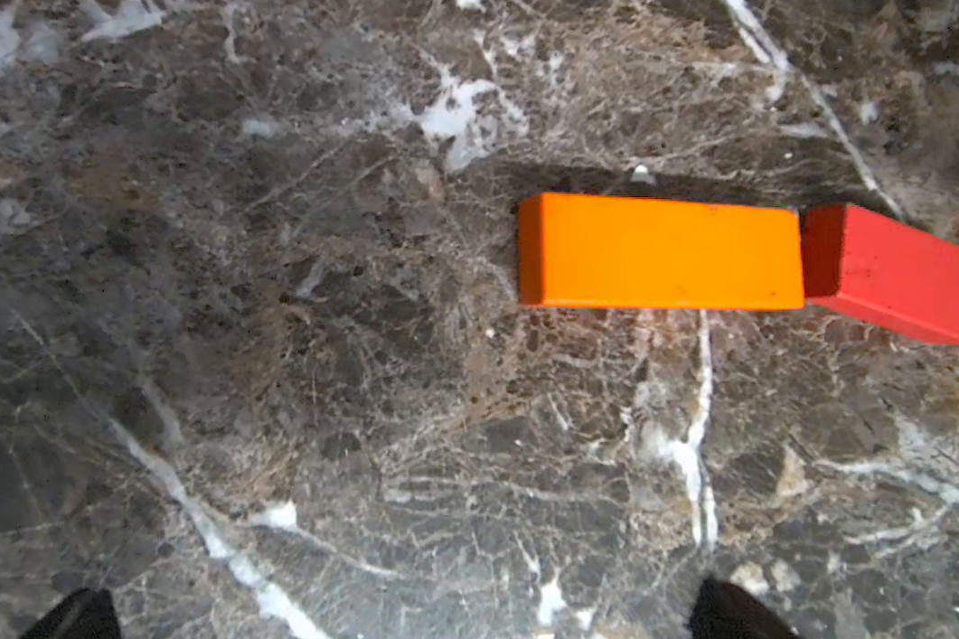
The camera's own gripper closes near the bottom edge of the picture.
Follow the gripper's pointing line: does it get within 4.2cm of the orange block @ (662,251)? No
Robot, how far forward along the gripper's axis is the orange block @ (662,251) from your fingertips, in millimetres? 95
